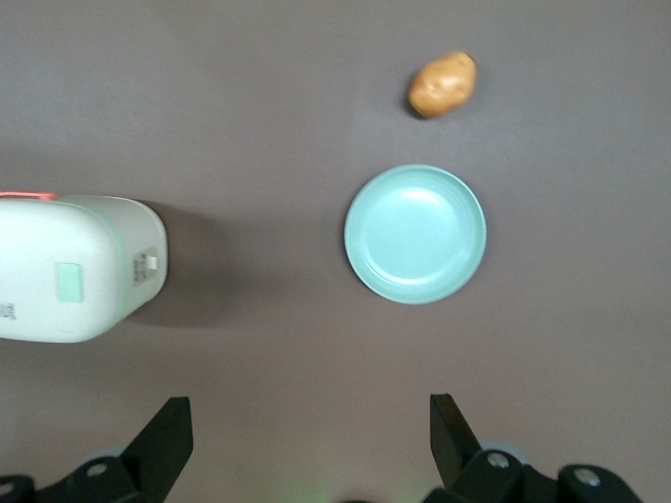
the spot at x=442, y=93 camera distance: 20 inches
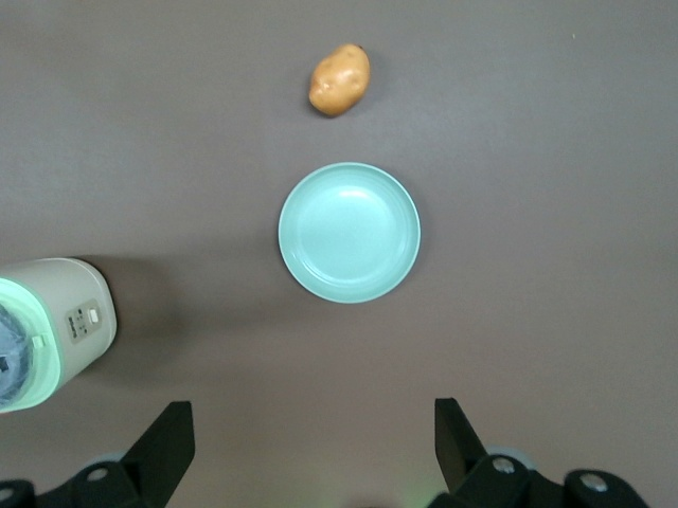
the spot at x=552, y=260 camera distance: 24 inches
